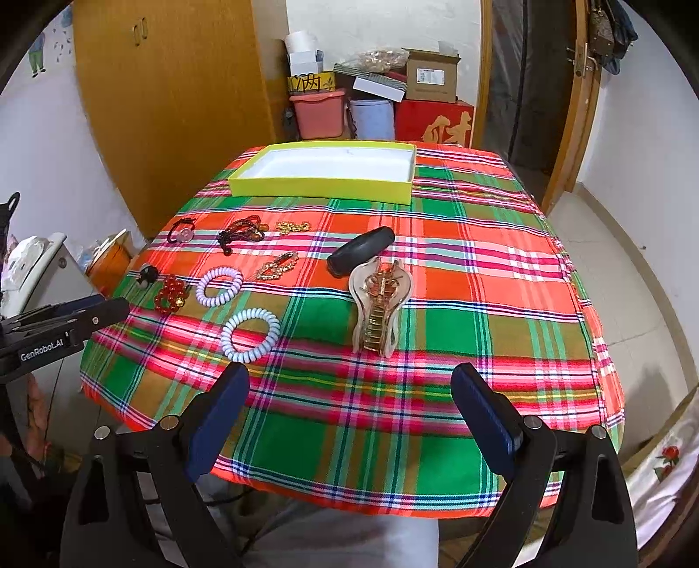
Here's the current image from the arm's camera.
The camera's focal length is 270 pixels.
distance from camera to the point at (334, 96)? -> The camera sees the point at (334, 96) at a depth of 86.0 centimeters.
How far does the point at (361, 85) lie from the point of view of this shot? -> The depth of the point at (361, 85) is 85.0 centimeters.
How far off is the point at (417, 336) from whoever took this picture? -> The point at (417, 336) has a depth from the camera of 21.1 centimeters.
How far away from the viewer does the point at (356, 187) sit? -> The z-distance from the camera to the point at (356, 187) is 32.9 centimeters.
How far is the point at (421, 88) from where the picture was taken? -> The point at (421, 88) is at a depth of 90.9 centimeters.
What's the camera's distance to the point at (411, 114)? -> The point at (411, 114) lies at roughly 100.0 centimeters from the camera.
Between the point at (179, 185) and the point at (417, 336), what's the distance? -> Measured point to point, the point at (179, 185) and the point at (417, 336) are 109.6 centimeters apart.
